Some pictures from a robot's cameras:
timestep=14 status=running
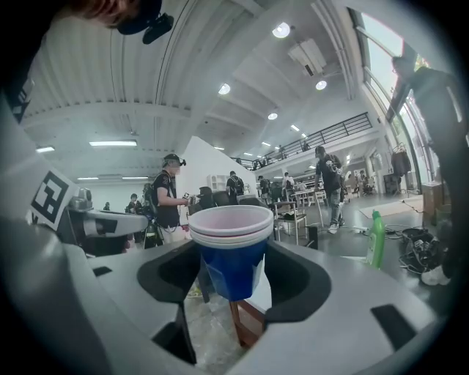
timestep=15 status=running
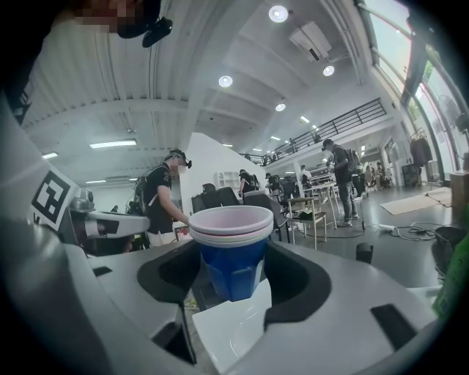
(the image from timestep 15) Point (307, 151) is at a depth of 15.7 feet.
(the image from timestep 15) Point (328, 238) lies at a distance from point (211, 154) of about 13.6 feet.
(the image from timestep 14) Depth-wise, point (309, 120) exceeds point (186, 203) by 11.5 feet.
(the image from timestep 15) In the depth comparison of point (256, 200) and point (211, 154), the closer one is point (256, 200).
